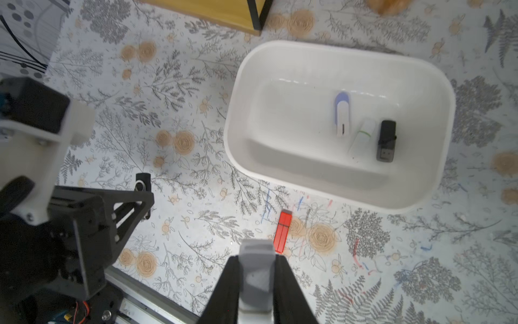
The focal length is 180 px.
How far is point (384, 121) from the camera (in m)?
0.255
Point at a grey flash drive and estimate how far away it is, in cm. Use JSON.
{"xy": [256, 275], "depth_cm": 8.5}
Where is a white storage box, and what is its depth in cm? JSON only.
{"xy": [314, 165], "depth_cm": 27.2}
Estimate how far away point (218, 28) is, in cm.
31.8
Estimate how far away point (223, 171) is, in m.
0.298
